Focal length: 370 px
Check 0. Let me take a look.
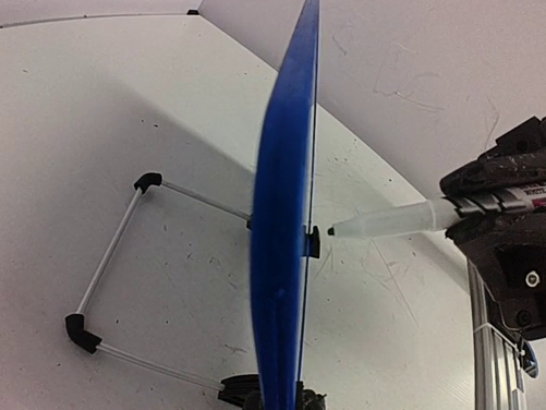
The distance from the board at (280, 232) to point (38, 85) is 14 inches.
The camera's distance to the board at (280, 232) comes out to 2 inches.
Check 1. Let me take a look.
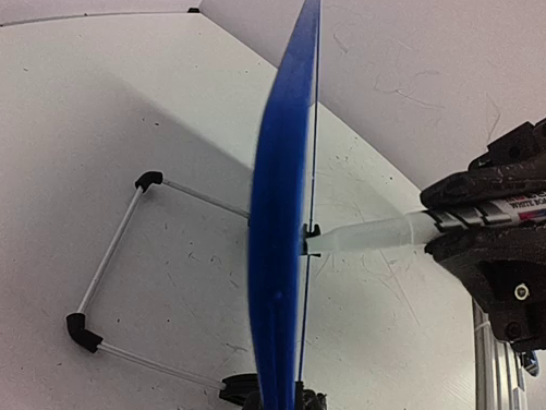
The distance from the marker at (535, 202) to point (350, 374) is 9 inches.
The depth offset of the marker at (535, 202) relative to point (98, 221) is -6 inches.
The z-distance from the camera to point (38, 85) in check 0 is 12 inches.
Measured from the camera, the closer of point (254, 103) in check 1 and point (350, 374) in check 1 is point (350, 374) in check 1.
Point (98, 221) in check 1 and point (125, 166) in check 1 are 3 inches apart.
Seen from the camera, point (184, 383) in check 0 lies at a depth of 8 inches.
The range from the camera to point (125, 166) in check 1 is 12 inches.
